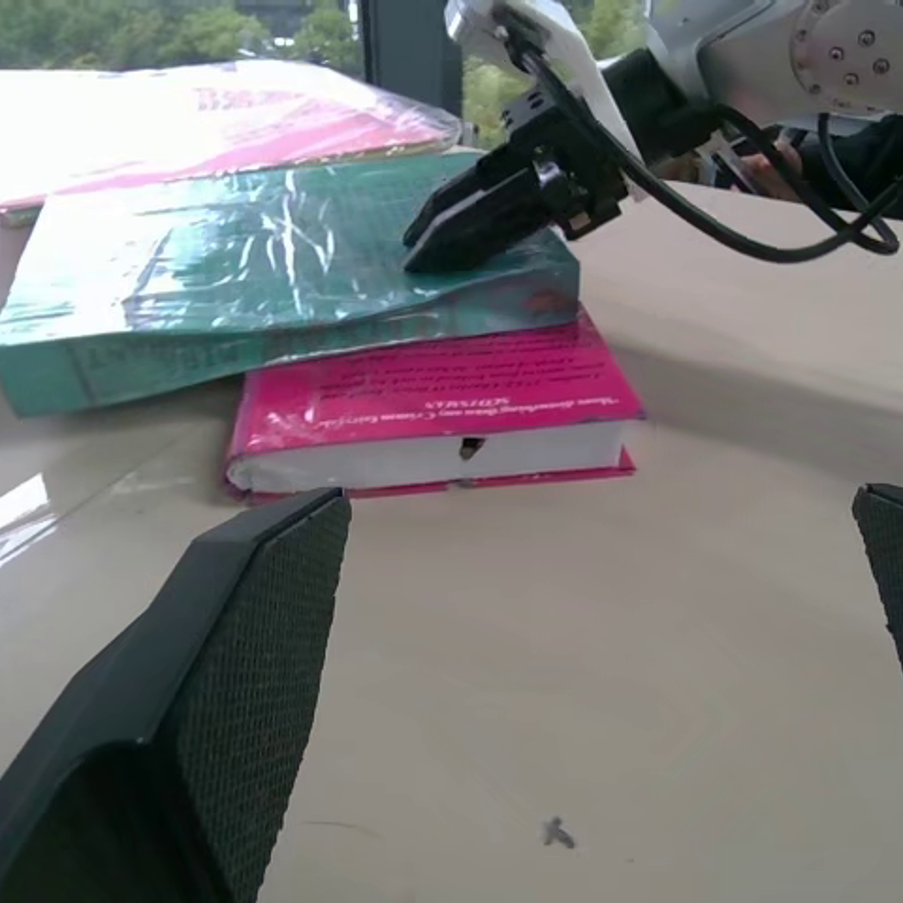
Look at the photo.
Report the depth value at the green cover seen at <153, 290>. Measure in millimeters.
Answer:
It's 305 mm away.
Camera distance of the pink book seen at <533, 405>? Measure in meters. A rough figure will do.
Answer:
0.29 m.
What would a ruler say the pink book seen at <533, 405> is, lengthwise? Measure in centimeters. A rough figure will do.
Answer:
That's around 15 cm.
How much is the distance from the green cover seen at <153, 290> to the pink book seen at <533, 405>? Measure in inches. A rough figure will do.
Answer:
Estimated: 7 in.
